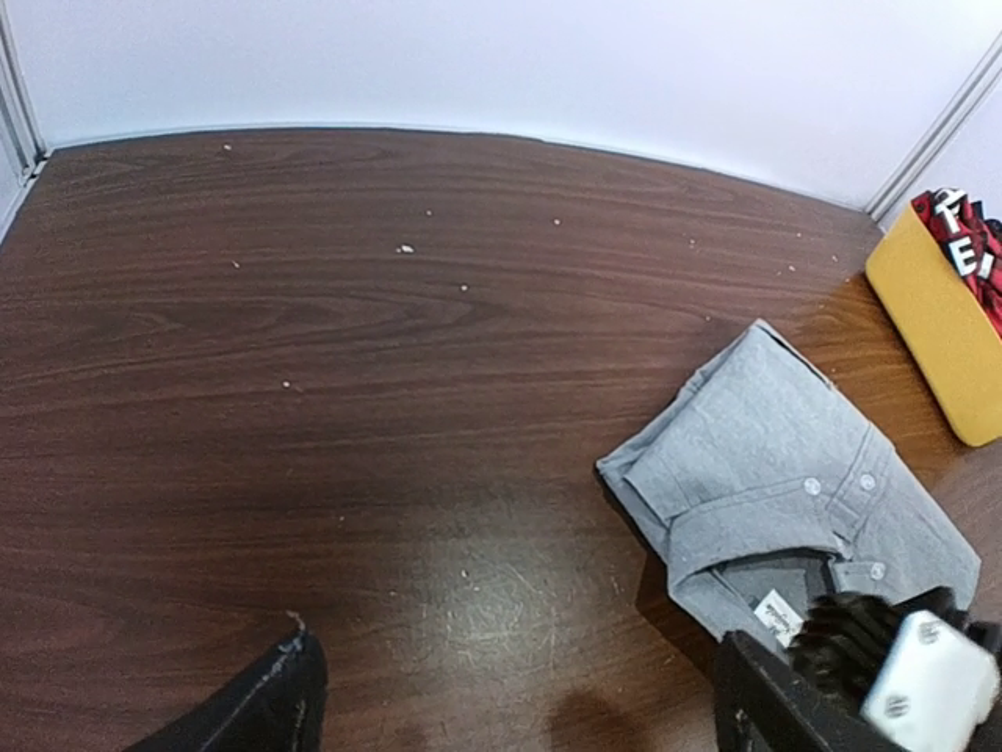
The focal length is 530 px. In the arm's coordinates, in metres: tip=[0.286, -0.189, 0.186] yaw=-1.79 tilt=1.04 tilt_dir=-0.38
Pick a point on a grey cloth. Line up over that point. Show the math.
Grey cloth: pixel (763, 486)
Where the gripper would land: (427, 687)
Error right in the image: about 0.194 m
Error up in the image: about 0.113 m
Image right, in the arm's axes = (cos(yaw), sin(yaw)) = (cos(-1.79), sin(-1.79)) = (-0.217, -0.976)
Image up, in the arm's axes = (-sin(yaw), cos(yaw)) = (0.976, -0.217)
Move = error right * image right + error up * image up = 0.194 * (-0.217, -0.976) + 0.113 * (0.976, -0.217) = (0.068, -0.214) m
New position = tip + move = (0.286, -0.189) + (0.068, -0.214) = (0.354, -0.403) m
Distance to move = sqrt(0.068^2 + (-0.214)^2) = 0.225 m
Lined up before moving (within 0.02 m)? 0.225 >= 0.02, so no
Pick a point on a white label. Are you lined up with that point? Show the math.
White label: pixel (774, 611)
Where the gripper would land: (427, 687)
Error right in the image: about 0.193 m
Error up in the image: about 0.035 m
Image right, in the arm's axes = (cos(yaw), sin(yaw)) = (cos(-1.79), sin(-1.79)) = (-0.217, -0.976)
Image up, in the arm's axes = (-sin(yaw), cos(yaw)) = (0.976, -0.217)
Move = error right * image right + error up * image up = 0.193 * (-0.217, -0.976) + 0.035 * (0.976, -0.217) = (-0.008, -0.196) m
New position = tip + move = (0.286, -0.189) + (-0.008, -0.196) = (0.278, -0.385) m
Distance to move = sqrt((-0.008)^2 + (-0.196)^2) = 0.196 m
Lined up (within 0.02 m)? 0.196 >= 0.02, so no
